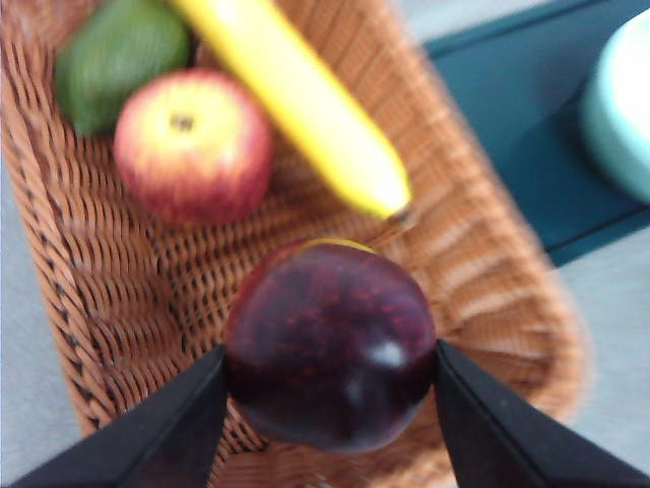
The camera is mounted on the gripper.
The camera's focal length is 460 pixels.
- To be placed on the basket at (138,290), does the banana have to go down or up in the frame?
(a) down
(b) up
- a
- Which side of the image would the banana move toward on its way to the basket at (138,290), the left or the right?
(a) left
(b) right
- a
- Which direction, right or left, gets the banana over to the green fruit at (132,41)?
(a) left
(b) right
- a
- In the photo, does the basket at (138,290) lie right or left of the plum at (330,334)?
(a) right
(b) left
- b
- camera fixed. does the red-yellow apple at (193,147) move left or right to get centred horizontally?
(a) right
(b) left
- a
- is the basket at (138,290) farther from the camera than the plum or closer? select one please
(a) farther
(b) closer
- a
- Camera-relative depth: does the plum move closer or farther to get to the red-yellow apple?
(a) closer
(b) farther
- b
